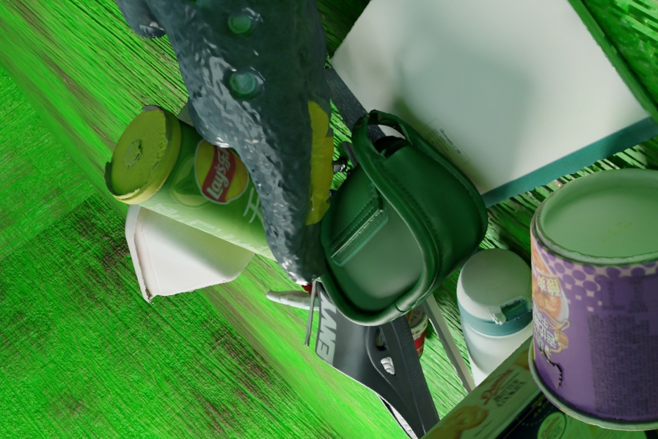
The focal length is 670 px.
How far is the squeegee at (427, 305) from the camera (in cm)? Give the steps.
Opposite edges: (344, 143), (473, 389)
Actual size ≈ 27.0 cm
Size in pixels = sqrt((473 - 344)^2 + (389 - 143)^2) = 278 px
Distance from the camera = focal length * actual size / size in pixels = 670 * 27.0 / 278 = 65.1 cm
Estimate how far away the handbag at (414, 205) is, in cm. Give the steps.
Opposite edges: (452, 162), (329, 297)
Actual size ≈ 12.7 cm
Size in pixels = sqrt((452 - 329)^2 + (297 - 162)^2) = 183 px
Distance from the camera = focal length * actual size / size in pixels = 670 * 12.7 / 183 = 46.5 cm
